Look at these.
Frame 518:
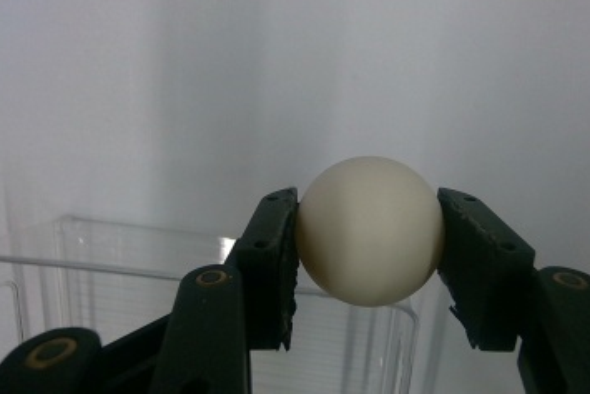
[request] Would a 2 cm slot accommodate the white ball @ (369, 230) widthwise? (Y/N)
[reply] N
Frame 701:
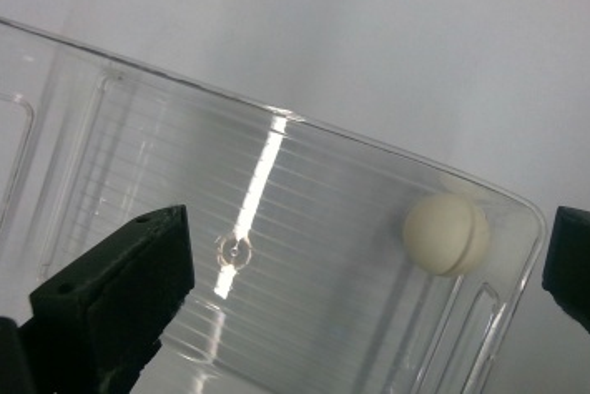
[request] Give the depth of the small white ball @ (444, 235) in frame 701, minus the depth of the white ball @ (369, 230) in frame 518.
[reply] 8.8 cm
